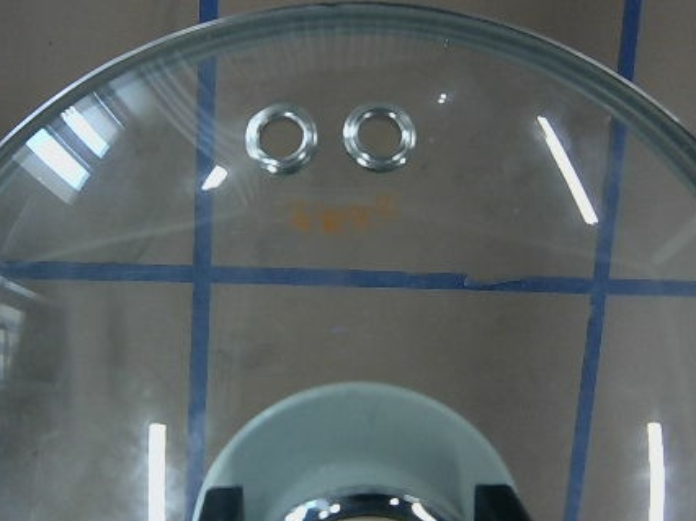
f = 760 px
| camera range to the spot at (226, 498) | 14.8 centimeters. |
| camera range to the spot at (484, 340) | 45.4 centimeters. |
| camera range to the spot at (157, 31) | 39.2 centimeters. |
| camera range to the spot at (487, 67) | 19.6 centimeters. |
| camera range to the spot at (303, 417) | 15.3 centimeters. |
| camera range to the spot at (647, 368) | 45.3 centimeters. |
